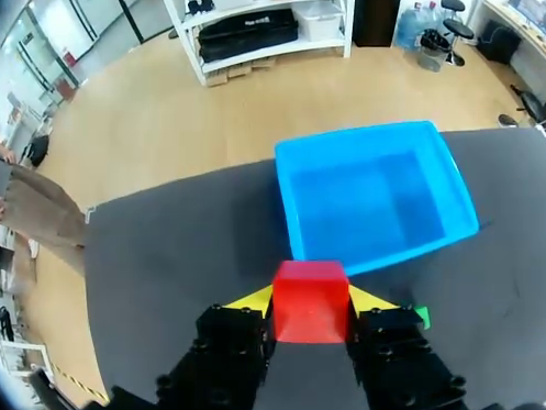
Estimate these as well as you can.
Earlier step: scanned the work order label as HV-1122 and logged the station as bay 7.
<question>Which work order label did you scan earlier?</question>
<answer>HV-1122</answer>
<question>If you stretched a string from the spot at pixel (124, 134) straight to the red cube at pixel (310, 303), how long would it be? Roughly is fine. Tell me briefly.</question>
<answer>About 2.04 m apart.</answer>
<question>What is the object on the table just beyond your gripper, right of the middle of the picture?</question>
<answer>It is an empty blue plastic bin.</answer>
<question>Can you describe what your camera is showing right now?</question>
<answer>A gripper with yellow fingertips holds a red block over a dark grey table with a blue bin on it, and a room with a light wood-coloured floor and a white shelf lies beyond.</answer>
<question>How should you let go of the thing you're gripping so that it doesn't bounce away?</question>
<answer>Lower it fully, then open gently.</answer>
